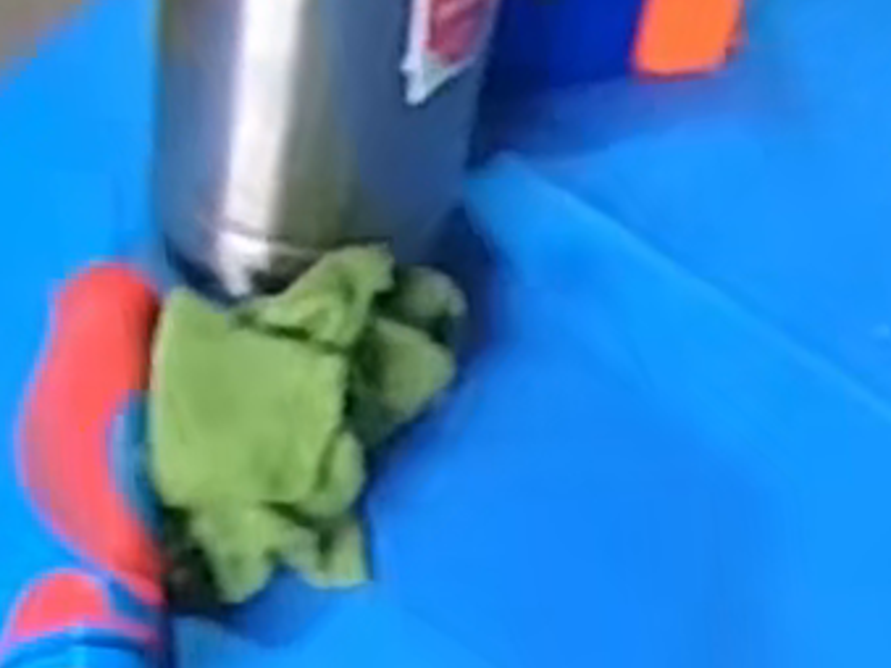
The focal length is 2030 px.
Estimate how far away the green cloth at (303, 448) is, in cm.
47.5
